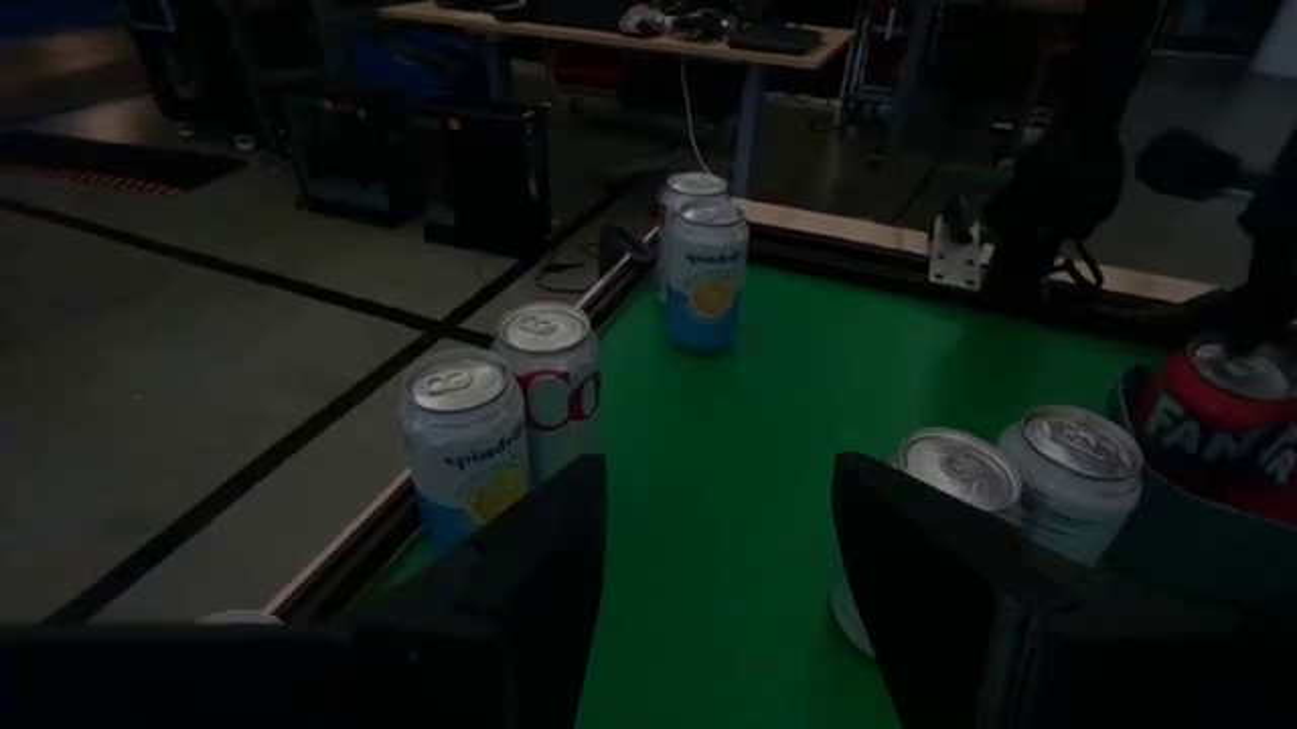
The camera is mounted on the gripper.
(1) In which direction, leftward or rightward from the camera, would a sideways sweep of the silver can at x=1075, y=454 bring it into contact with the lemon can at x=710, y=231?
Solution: Leftward
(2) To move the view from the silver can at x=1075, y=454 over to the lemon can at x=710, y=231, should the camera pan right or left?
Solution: Left
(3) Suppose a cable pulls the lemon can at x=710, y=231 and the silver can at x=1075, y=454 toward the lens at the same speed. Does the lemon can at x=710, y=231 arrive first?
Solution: No
